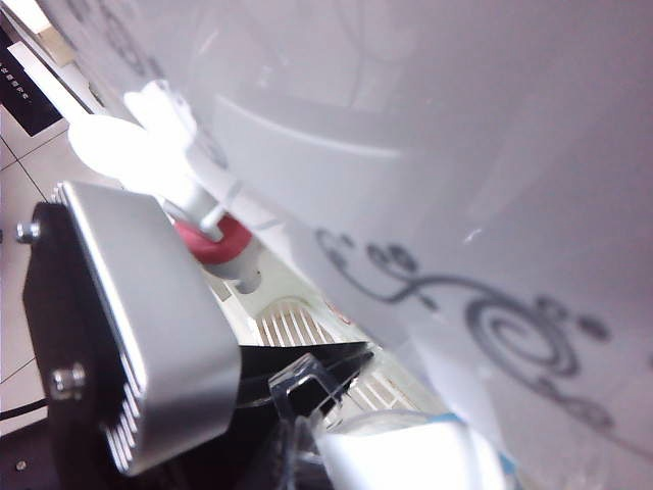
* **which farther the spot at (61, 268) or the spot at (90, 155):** the spot at (90, 155)
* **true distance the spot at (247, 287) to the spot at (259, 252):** 21 millimeters
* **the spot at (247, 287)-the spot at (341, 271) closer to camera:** the spot at (341, 271)
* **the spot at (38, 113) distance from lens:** 2676 millimeters
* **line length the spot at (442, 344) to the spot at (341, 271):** 21 millimeters
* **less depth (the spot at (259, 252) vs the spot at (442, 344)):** the spot at (442, 344)
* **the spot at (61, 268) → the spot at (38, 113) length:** 3156 millimeters
